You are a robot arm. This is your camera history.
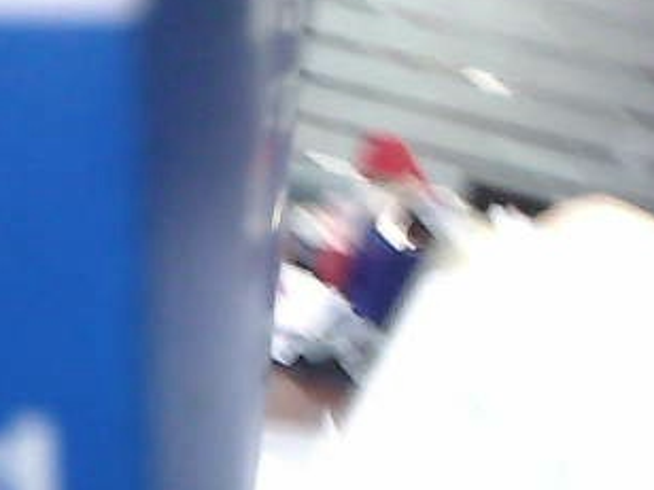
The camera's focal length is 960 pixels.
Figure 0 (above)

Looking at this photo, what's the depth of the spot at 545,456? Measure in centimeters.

That's 23.0 centimeters.

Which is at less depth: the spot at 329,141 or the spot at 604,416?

Pretty sure it's the spot at 604,416.

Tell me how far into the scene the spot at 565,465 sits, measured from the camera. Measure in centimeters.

The depth is 22.4 centimeters.

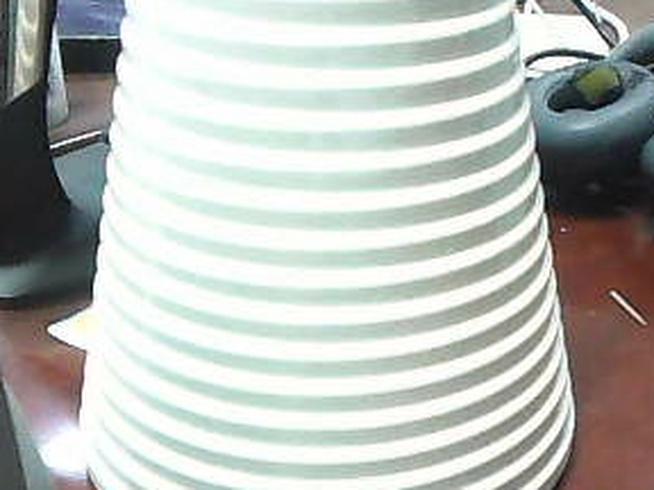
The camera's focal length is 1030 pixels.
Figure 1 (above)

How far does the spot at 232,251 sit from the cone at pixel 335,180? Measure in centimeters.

That's roughly 3.3 centimeters.

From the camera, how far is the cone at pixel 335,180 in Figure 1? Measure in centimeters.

The cone at pixel 335,180 in Figure 1 sits about 26.5 centimeters away.

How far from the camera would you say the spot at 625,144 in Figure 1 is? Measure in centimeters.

50.1 centimeters from the camera.

